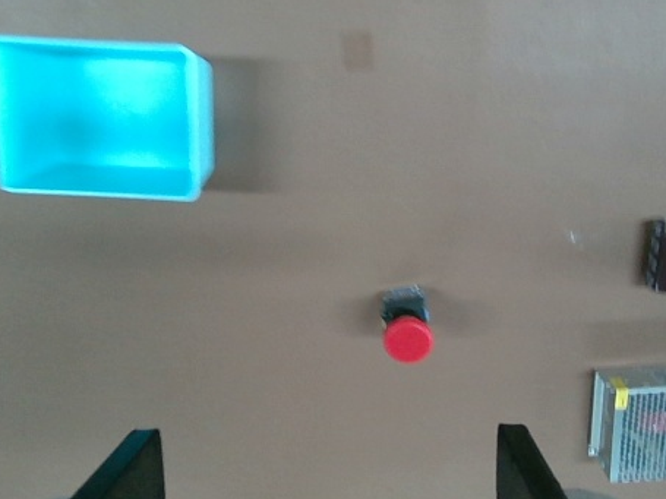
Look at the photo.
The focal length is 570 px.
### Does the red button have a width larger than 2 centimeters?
Yes

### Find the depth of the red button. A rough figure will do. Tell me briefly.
Approximately 44 centimeters.

